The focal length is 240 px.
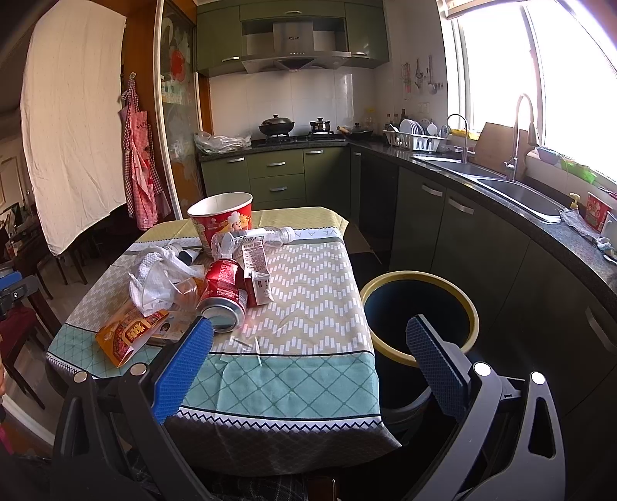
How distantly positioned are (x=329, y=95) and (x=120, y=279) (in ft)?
7.99

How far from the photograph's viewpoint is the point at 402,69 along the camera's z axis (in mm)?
1507

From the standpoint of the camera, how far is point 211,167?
1.81 m

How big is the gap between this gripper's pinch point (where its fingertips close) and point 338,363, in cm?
16.0

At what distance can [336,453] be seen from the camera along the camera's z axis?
198mm

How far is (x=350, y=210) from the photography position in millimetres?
2163

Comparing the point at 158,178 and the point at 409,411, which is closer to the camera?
the point at 409,411

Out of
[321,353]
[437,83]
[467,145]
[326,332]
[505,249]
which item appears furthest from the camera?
[437,83]

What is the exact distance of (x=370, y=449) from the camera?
0.654 ft

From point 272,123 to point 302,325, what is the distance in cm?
197.9

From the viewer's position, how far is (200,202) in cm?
47.9

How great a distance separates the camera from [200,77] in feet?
5.33

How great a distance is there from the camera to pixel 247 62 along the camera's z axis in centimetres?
148.9

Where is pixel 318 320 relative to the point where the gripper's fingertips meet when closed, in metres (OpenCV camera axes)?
(0.015, 0.055, 0.188)

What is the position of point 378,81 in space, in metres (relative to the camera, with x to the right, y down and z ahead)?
(0.748, -1.809, 1.919)

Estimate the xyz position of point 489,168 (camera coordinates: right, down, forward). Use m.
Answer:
(0.947, -0.441, 0.896)

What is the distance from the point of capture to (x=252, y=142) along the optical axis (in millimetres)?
2122

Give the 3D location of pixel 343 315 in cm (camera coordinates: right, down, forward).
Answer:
(5.1, 8.5, 32.3)

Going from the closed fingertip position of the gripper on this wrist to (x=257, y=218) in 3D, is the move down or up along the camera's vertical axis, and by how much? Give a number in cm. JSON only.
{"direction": "up", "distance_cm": 13.6}

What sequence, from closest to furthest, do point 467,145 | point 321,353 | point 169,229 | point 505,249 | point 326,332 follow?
point 321,353, point 326,332, point 505,249, point 169,229, point 467,145

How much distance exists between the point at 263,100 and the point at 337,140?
36.39 inches

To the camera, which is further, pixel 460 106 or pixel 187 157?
pixel 187 157

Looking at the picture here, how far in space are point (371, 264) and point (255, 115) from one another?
1.83 meters

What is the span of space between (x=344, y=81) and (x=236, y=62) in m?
1.12

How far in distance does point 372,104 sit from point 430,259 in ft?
6.65

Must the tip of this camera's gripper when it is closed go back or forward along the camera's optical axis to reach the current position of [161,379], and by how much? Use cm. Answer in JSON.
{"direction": "back", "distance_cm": 6.8}
